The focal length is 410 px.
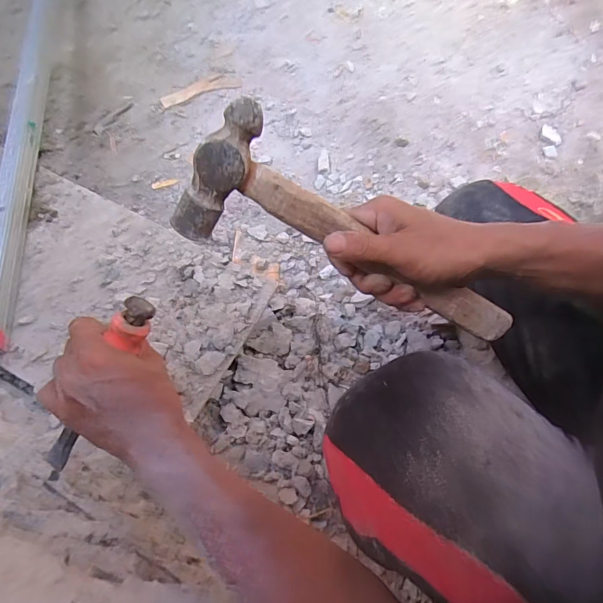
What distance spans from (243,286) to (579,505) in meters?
0.477

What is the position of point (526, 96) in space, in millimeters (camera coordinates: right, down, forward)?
(484, -441, 889)

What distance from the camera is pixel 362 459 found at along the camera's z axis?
0.226 meters

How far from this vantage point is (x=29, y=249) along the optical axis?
2.107 feet

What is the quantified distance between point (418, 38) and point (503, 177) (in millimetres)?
386

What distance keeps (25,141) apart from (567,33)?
1.149m

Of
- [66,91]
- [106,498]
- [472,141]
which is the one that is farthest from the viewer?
[66,91]

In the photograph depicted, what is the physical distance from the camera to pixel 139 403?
32.3cm

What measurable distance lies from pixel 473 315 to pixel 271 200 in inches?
7.84

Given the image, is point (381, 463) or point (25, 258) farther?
point (25, 258)

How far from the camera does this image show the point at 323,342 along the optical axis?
2.285ft

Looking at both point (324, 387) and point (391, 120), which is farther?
point (391, 120)

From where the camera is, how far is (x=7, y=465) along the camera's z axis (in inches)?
14.71

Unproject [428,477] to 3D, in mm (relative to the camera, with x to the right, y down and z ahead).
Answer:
(64, 89, 209)

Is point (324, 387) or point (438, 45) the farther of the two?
point (438, 45)

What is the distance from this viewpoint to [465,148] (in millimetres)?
853

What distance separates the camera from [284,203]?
0.310 meters

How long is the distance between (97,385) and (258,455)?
317mm

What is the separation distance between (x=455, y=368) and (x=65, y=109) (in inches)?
40.17

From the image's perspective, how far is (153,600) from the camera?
0.933 ft

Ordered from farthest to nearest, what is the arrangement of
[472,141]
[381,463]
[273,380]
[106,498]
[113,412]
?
[472,141] → [273,380] → [106,498] → [113,412] → [381,463]

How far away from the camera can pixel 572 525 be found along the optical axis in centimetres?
21.9

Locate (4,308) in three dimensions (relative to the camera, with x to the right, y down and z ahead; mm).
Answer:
(-408, 9, 566)
